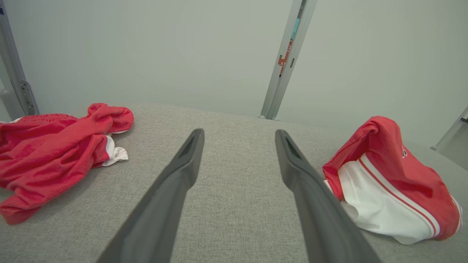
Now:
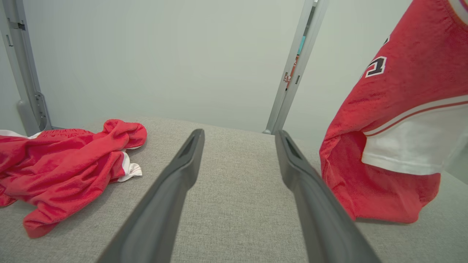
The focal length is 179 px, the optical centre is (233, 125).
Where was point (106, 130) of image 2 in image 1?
[89, 115]
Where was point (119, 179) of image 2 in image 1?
[103, 164]
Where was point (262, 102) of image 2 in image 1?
[256, 87]
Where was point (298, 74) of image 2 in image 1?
[293, 57]
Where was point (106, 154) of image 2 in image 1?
[87, 137]
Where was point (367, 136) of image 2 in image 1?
moved
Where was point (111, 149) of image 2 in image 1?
[93, 132]
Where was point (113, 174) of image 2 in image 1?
[96, 158]
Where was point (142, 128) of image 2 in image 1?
[128, 112]
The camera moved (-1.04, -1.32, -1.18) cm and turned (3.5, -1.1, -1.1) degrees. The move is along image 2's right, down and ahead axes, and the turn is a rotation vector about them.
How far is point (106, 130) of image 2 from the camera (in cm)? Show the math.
Match in image 1: (89, 115)
Lens distortion: small
Without the rotation = (89, 115) rotated by (-3.5, 1.1, 1.1) degrees = (95, 123)
Parallax in x = 95 − 106 = -11 px
Pixels from centre = 95 − 233 = -138 px
Depth = (focal length × move right − pixels from centre × move ahead) ÷ parallax = (179 × (-1.04) − (-138) × (-1.18)) ÷ (-11) = (-186.16 − 162.84) ÷ (-11) = -349 ÷ (-11) = 31.7 cm
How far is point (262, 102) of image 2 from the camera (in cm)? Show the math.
Match in image 1: (256, 87)
Lens distortion: small
Without the rotation = (256, 87) rotated by (-3.5, 1.1, 1.1) degrees = (260, 99)
Parallax in y = 99 − 102 = -3 px, too small to triangulate
Depth by eye ≈ 75.2 cm
